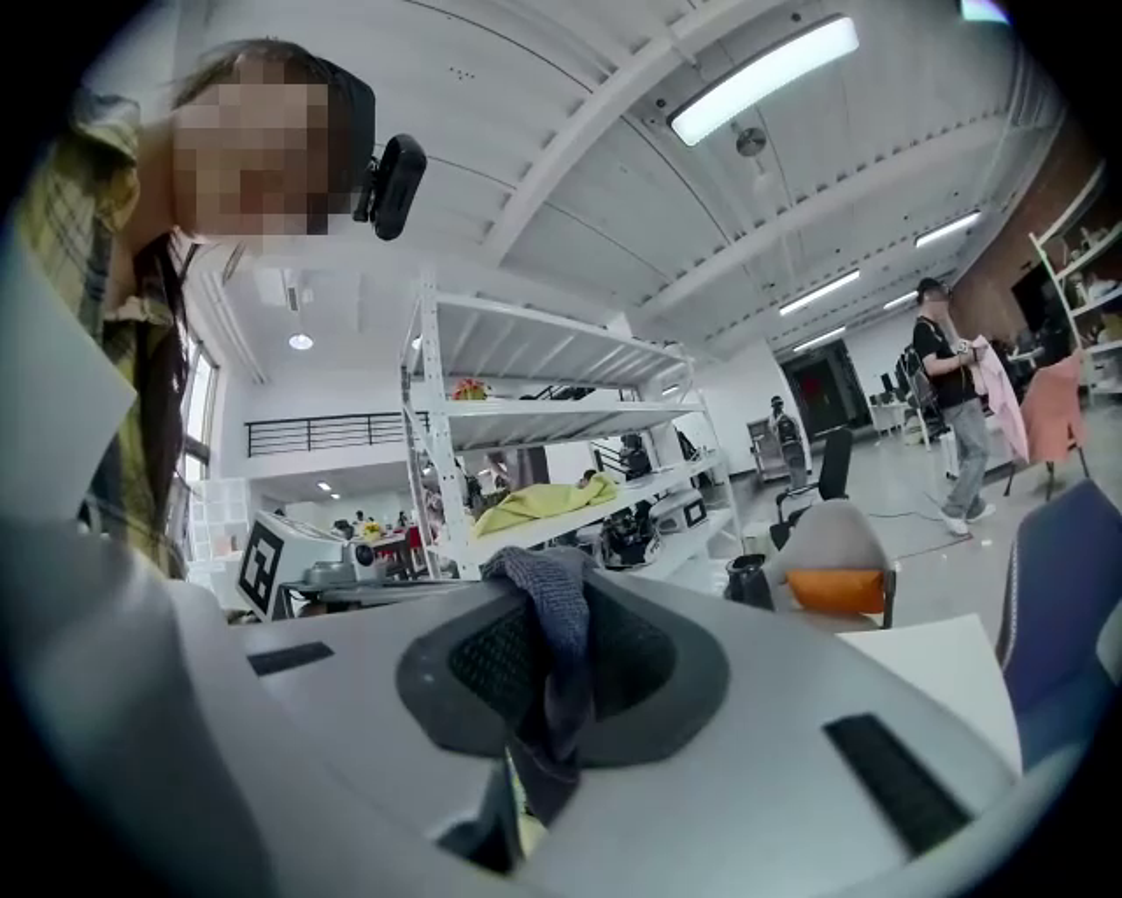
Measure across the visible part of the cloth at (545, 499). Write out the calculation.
True span ~ 54.2 cm
Endpoints: (480, 517), (614, 482)
Span in pixels = sqrt((614 - 480)**2 + (517 - 482)**2) = 138 px
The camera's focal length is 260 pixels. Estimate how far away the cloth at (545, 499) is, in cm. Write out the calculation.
Distance from the camera = focal length * true span / span in pixels = 260 * 54.2 / 138 = 102.1 cm
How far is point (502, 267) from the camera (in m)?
1.700
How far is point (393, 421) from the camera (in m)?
6.103
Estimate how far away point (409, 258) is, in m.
1.346
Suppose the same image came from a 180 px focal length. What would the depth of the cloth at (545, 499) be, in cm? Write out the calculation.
Distance from the camera = focal length * true span / span in pixels = 180 * 54.2 / 138 = 70.7 cm
